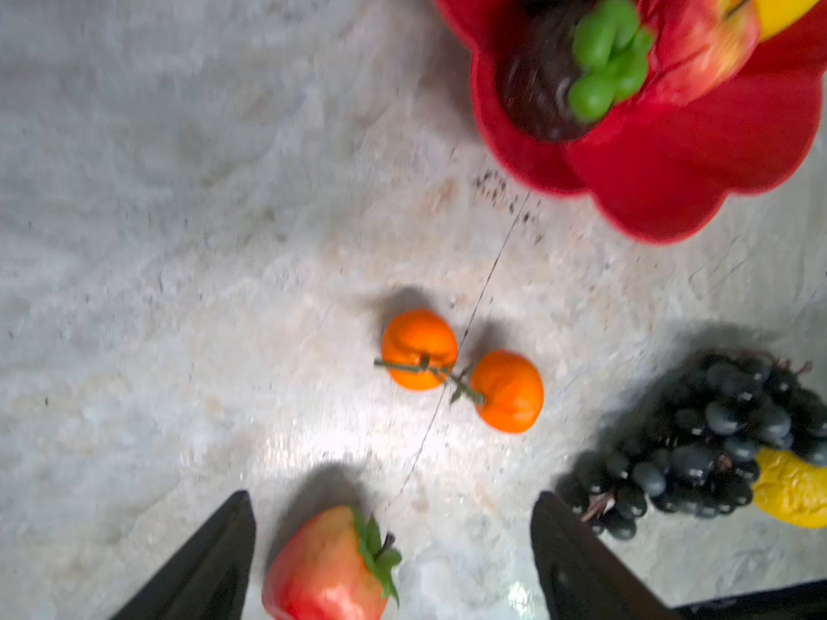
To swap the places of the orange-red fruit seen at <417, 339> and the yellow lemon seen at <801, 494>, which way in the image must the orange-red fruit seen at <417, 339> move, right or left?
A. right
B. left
A.

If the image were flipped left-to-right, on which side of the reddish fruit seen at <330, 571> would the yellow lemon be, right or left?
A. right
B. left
B.

